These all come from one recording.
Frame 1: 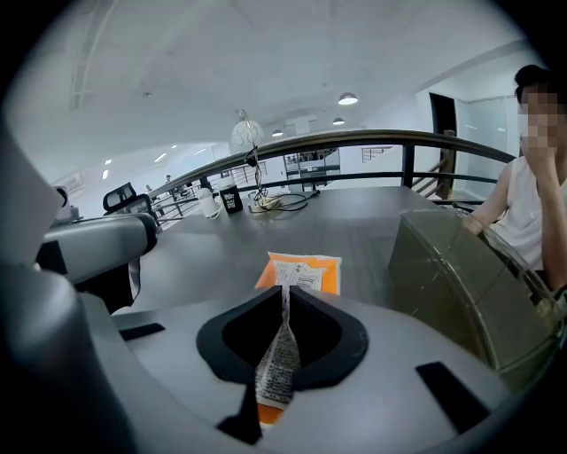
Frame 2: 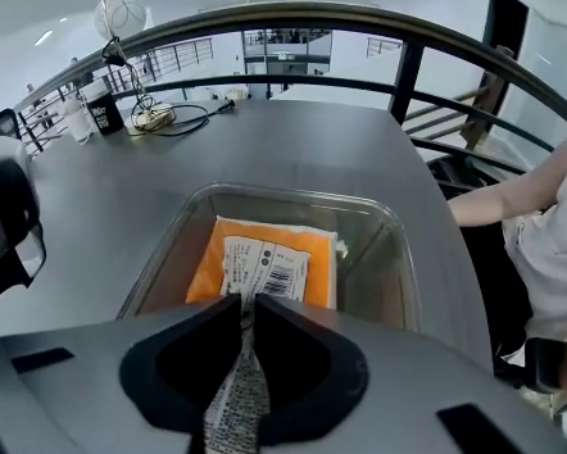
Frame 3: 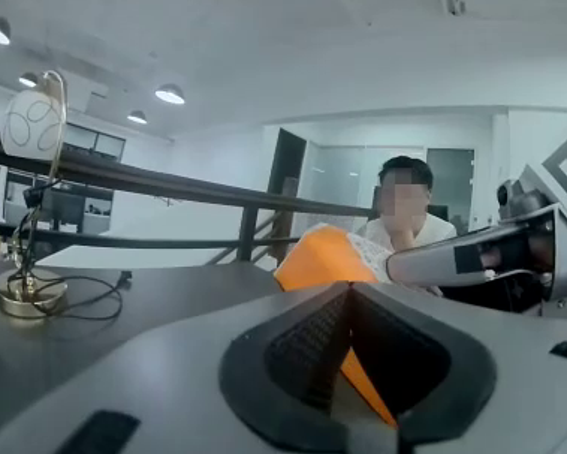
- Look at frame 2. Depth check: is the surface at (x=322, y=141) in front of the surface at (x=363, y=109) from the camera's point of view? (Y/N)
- Y
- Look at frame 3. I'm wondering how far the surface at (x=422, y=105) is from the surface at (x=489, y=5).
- 151.1cm
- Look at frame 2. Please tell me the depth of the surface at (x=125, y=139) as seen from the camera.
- 35.9cm
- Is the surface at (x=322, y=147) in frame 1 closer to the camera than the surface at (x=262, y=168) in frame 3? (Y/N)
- Y
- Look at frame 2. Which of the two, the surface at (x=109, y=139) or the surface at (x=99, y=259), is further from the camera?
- the surface at (x=109, y=139)
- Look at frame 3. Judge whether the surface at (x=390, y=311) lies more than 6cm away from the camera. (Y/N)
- Y
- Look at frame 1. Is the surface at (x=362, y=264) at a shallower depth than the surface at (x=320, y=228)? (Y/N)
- Y
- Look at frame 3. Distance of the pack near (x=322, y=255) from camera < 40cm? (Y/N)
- Y
